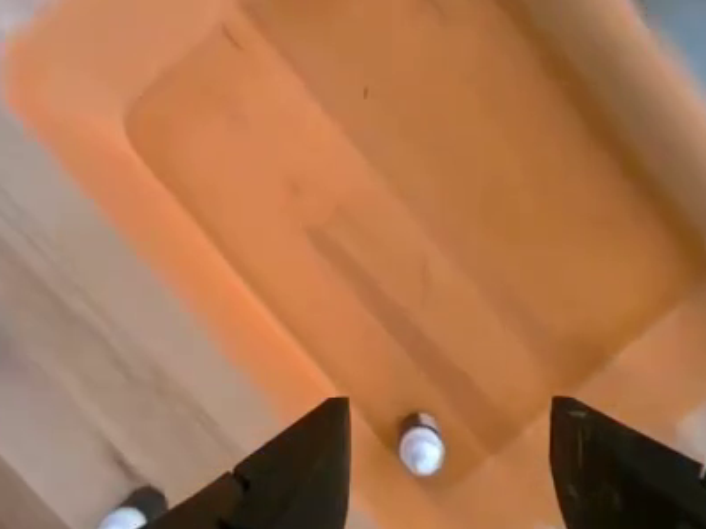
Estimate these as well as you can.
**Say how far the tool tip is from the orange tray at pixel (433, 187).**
17.5 cm

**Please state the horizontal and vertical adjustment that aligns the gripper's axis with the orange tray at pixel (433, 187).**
0.5 cm right and 2.0 cm up

